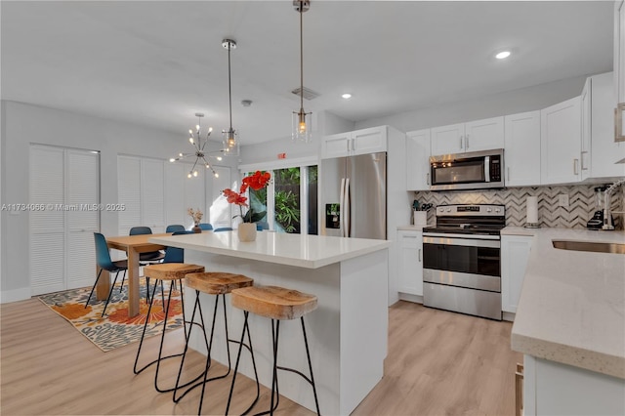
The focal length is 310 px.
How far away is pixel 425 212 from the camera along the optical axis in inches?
163

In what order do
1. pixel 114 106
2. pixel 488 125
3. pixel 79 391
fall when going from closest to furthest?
pixel 79 391 < pixel 488 125 < pixel 114 106

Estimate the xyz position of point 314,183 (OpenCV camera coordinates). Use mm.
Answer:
(47, -476, 5832)

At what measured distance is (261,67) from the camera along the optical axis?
3080 millimetres

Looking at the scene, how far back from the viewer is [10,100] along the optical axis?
3.96 meters

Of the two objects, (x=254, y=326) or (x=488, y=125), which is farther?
(x=488, y=125)

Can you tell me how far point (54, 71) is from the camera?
3.15m

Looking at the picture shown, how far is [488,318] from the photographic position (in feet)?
10.6

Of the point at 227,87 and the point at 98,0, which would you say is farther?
the point at 227,87

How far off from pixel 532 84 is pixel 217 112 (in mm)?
4035

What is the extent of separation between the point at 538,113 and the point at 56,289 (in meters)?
6.54

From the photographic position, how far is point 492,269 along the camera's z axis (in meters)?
3.21

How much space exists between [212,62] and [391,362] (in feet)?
10.1

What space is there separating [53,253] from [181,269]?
3.53m

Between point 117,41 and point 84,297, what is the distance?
3.34 meters

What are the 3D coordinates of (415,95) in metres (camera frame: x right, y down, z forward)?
(1.28, -1.40, 3.78)

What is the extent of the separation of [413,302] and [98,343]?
3.37 meters

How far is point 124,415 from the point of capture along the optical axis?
1.77 metres

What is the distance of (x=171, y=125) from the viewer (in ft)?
17.0

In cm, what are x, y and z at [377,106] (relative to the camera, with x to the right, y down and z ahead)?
(90, -140, 422)

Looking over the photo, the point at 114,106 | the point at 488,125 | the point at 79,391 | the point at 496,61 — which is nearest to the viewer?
the point at 79,391

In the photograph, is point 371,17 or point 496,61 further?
point 496,61

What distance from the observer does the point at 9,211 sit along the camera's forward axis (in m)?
3.97
